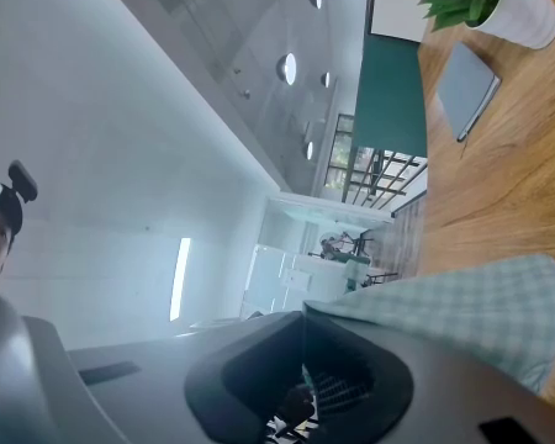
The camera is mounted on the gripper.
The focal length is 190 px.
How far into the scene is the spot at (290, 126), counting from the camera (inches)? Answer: 174.7 inches
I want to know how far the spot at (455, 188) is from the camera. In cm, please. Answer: 26.4 centimetres
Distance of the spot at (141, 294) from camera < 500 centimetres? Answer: yep
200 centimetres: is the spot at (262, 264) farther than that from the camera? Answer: yep
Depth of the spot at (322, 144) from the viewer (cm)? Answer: 483.0 centimetres
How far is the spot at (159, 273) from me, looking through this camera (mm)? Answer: 2606 millimetres
